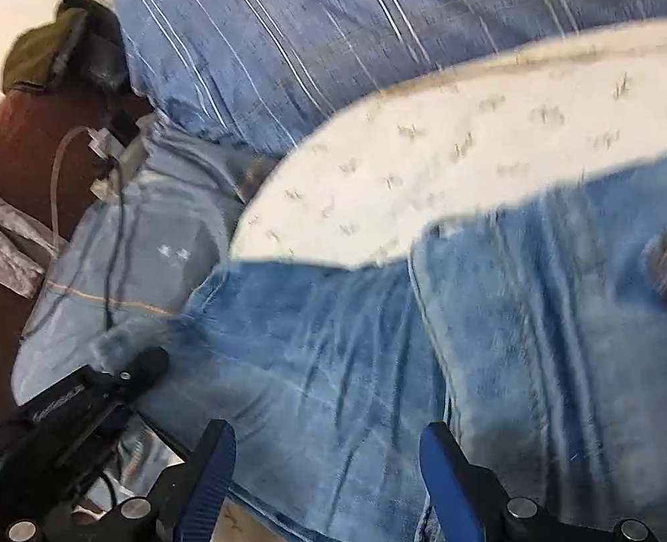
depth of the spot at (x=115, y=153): 22.6 inches
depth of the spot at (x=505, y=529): 2.6 inches
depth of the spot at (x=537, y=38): 10.7 inches
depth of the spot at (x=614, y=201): 4.9 inches
